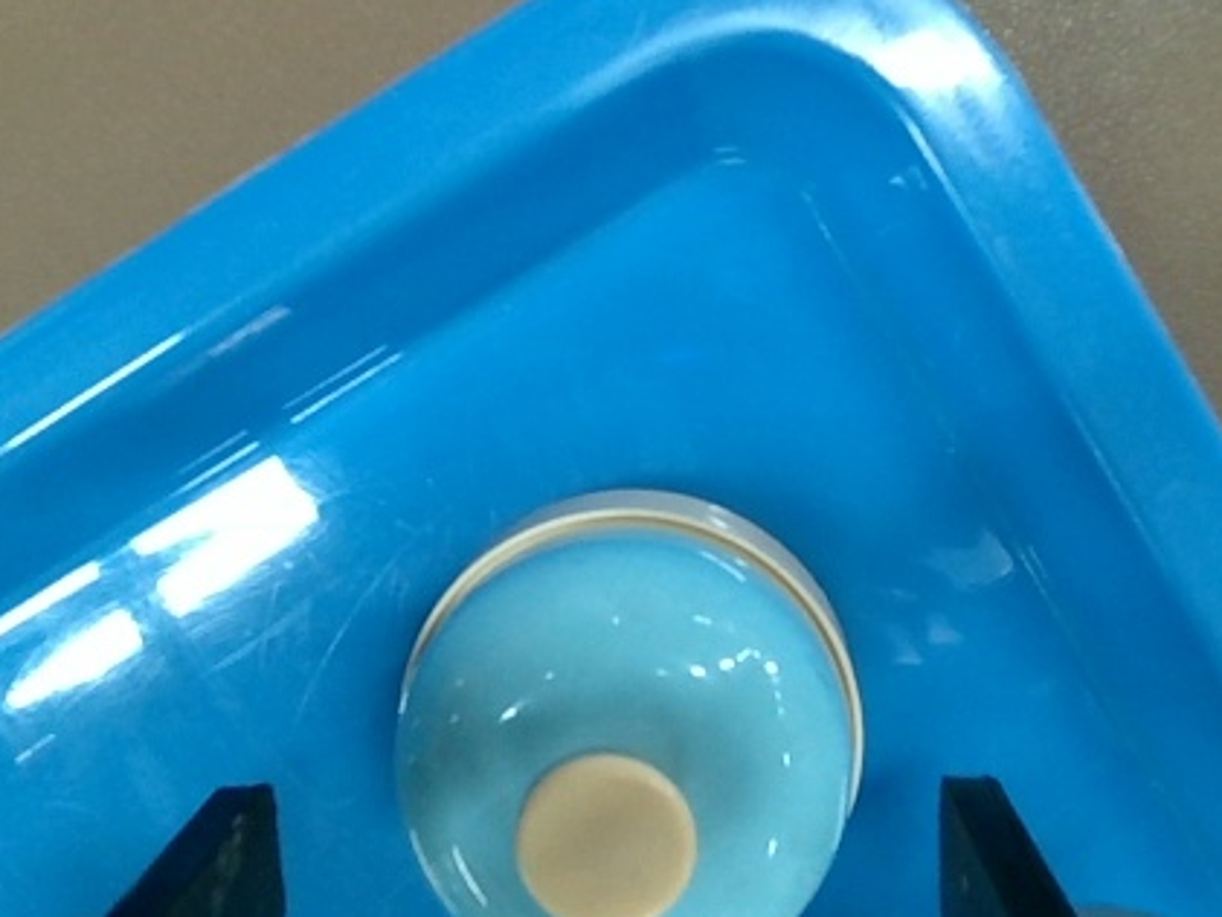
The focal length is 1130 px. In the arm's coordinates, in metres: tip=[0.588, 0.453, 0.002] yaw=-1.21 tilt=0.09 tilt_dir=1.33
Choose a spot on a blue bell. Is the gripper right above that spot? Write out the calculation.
Blue bell: at (628, 741)
Going straight down, the gripper lands at: (609, 802)
Error right in the image ≈ 0.008 m
Error up in the image ≈ 0.023 m
Image right, in the arm's axes = (cos(yaw), sin(yaw)) = (cos(-1.21), sin(-1.21)) = (0.353, -0.936)
Image up, in the arm's axes = (-sin(yaw), cos(yaw)) = (0.936, 0.353)
Move = error right * image right + error up * image up = 0.008 * (0.353, -0.936) + 0.023 * (0.936, 0.353) = (0.024, 0.001) m
Goal = tip + move = (0.588, 0.453) + (0.024, 0.001) = (0.612, 0.454) m
Length of the move = sqrt(0.024^2 + 0.001^2) = 0.024 m
Lined up (within 0.02 m)? 0.024 >= 0.02, so no
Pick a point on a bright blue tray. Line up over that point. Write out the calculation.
Bright blue tray: at (1069, 285)
Going straight down, the gripper lands at: (609, 802)
Error right in the image ≈ 0.058 m
Error up in the image ≈ 0.074 m
Image right, in the arm's axes = (cos(yaw), sin(yaw)) = (cos(-1.21), sin(-1.21)) = (0.353, -0.936)
Image up, in the arm's axes = (-sin(yaw), cos(yaw)) = (0.936, 0.353)
Move = error right * image right + error up * image up = 0.058 * (0.353, -0.936) + 0.074 * (0.936, 0.353) = (0.090, -0.028) m
Goal = tip + move = (0.588, 0.453) + (0.090, -0.028) = (0.678, 0.425) m
Length of the move = sqrt(0.090^2 + (-0.028)^2) = 0.094 m
Already lined up (within 0.02 m)? 0.094 >= 0.02, so no
